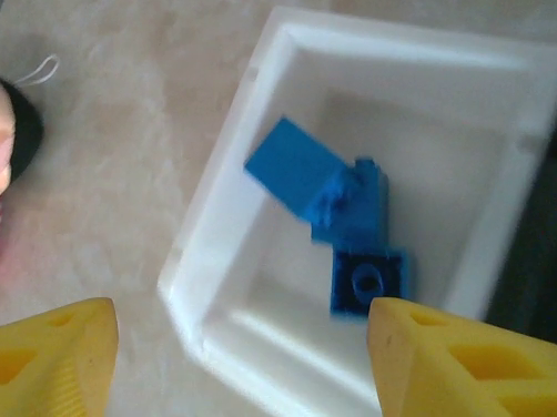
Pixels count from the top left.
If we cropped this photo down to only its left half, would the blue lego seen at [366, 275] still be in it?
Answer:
No.
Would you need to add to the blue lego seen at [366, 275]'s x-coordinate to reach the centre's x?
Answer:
No.
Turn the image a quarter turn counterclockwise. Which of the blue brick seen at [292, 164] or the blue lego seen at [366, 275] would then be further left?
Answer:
The blue brick.
